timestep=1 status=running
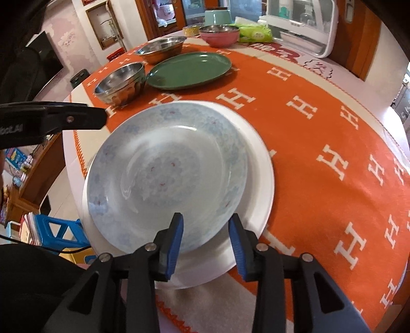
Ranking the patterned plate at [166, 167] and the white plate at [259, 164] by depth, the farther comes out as the patterned plate.
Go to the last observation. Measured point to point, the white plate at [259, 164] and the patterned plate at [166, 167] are 9.9 cm apart.
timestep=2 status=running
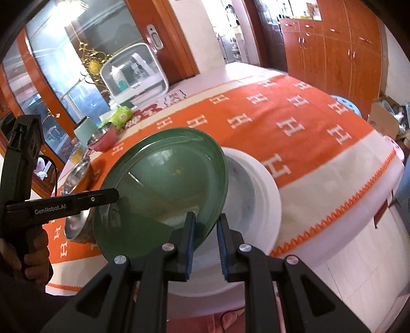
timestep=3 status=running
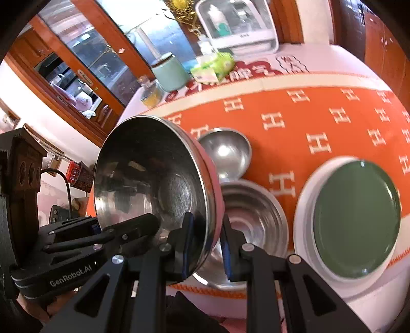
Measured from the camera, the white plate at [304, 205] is 19.4 cm away.
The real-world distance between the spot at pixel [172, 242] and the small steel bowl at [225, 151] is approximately 20.1 cm.
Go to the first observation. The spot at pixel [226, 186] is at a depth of 14.8 cm.
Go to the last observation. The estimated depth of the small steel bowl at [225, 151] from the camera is 26.2 cm.
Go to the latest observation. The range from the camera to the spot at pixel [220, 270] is 19.0 cm.
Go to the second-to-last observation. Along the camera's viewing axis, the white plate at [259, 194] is 18.9 cm out.
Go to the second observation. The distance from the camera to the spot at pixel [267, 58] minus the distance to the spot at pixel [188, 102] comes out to 189.1 cm.
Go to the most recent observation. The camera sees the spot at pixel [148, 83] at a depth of 66.4 cm.
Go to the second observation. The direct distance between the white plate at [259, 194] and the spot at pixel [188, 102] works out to 40.3 cm.
